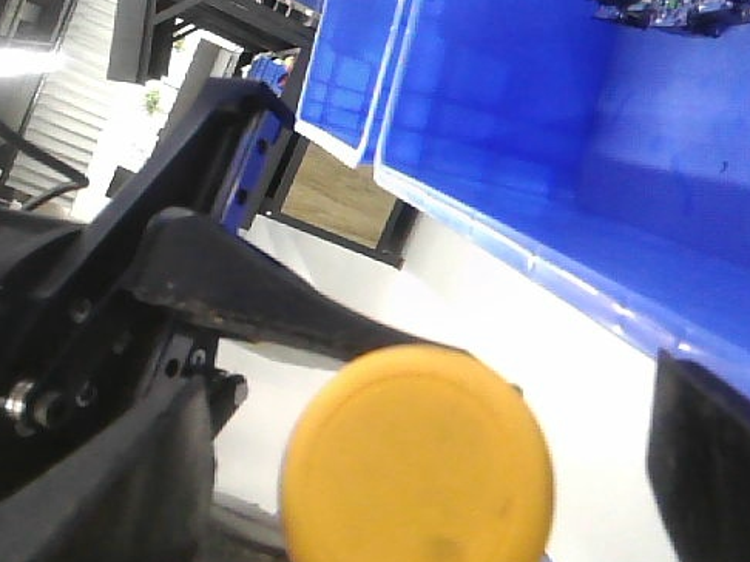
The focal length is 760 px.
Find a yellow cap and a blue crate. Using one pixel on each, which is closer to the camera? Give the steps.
Yellow cap: pixel (417, 482), depth: about 10.6 cm
Blue crate: pixel (709, 192), depth: about 45.0 cm
Comparison: 10.6 < 45.0
Closer to the camera: yellow cap
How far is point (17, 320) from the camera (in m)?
0.16
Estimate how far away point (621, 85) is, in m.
0.56
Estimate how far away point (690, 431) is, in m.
0.10
